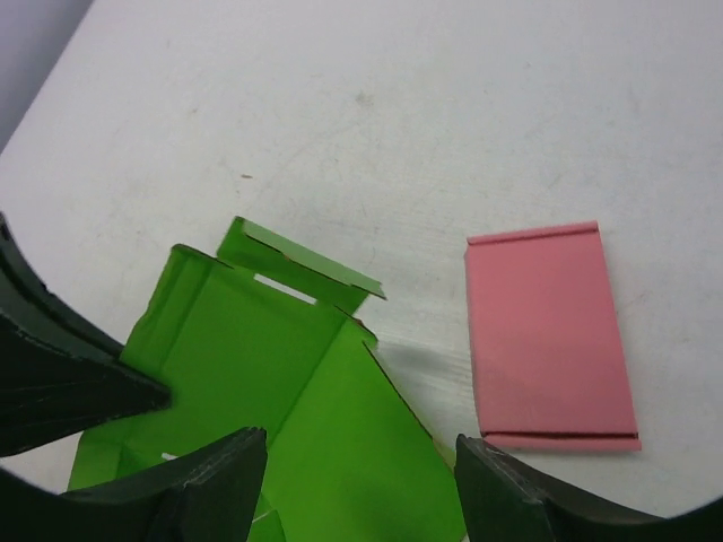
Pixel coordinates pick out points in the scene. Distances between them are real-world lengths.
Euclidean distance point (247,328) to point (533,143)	221 millimeters
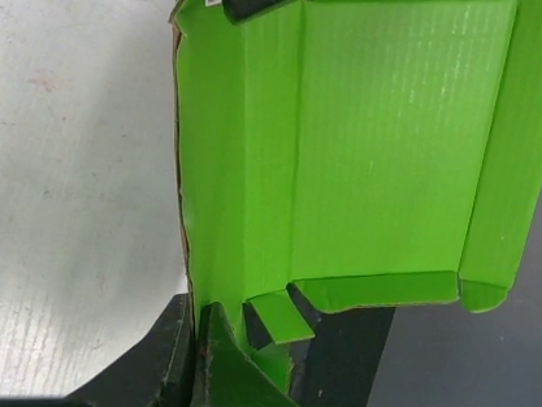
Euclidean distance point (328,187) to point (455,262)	71 millimeters
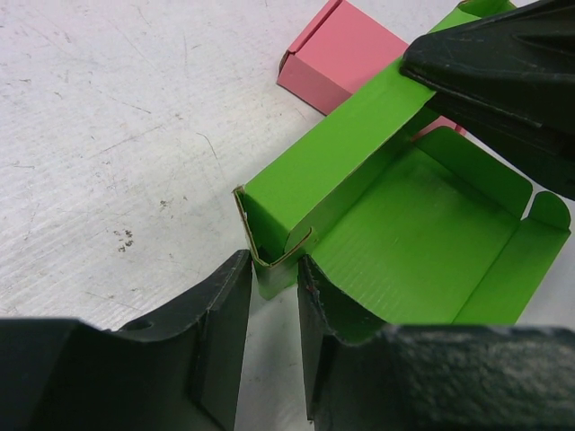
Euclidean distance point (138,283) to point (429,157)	185 millimeters
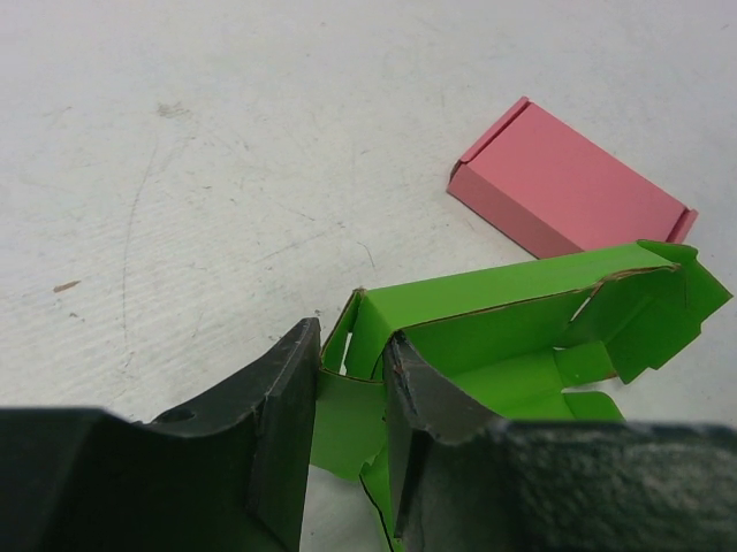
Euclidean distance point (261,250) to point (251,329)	47 millimeters
